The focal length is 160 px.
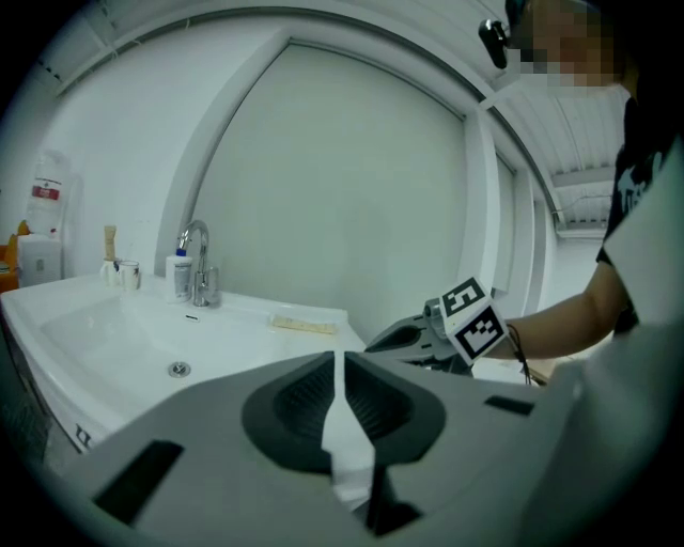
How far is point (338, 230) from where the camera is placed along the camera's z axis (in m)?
0.715

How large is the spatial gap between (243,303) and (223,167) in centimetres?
61.1

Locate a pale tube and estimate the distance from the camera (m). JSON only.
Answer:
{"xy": [304, 325], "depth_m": 0.512}

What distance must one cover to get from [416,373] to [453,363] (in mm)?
140

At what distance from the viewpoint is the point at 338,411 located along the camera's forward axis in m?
0.211

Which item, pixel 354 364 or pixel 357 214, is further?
pixel 357 214

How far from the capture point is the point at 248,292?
63.2 centimetres

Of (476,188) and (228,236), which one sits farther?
(476,188)

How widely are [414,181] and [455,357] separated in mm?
947

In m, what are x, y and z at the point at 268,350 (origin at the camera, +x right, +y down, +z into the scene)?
(-0.202, 0.216, 0.400)

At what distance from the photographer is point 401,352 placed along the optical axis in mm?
198

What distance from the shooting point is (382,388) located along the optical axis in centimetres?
6.7

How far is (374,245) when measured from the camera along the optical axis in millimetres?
770

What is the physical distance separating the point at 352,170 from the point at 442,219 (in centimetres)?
63.1

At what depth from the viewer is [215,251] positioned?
0.577m

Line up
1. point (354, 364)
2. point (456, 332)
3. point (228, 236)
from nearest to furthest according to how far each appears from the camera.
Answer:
point (354, 364), point (456, 332), point (228, 236)

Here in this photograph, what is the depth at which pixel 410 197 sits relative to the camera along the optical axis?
807 mm

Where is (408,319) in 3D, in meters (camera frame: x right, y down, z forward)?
(0.112, 0.078, 0.252)
